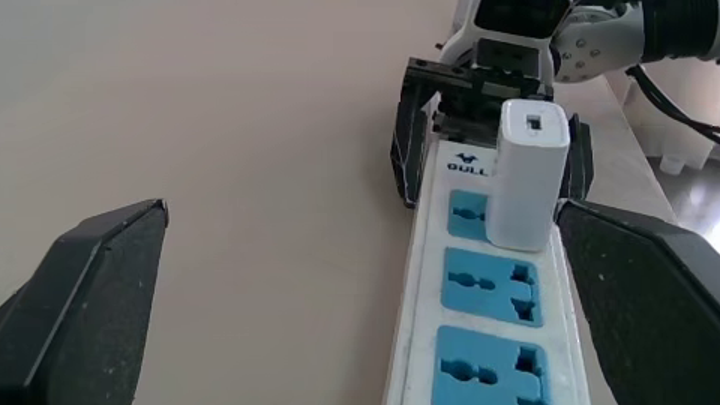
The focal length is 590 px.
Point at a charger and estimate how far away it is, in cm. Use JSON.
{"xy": [527, 174], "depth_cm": 20.7}
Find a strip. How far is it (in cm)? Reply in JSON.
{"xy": [491, 383], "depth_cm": 17.6}
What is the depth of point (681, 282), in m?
0.071
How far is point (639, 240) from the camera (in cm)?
7.9
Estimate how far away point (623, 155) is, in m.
0.373
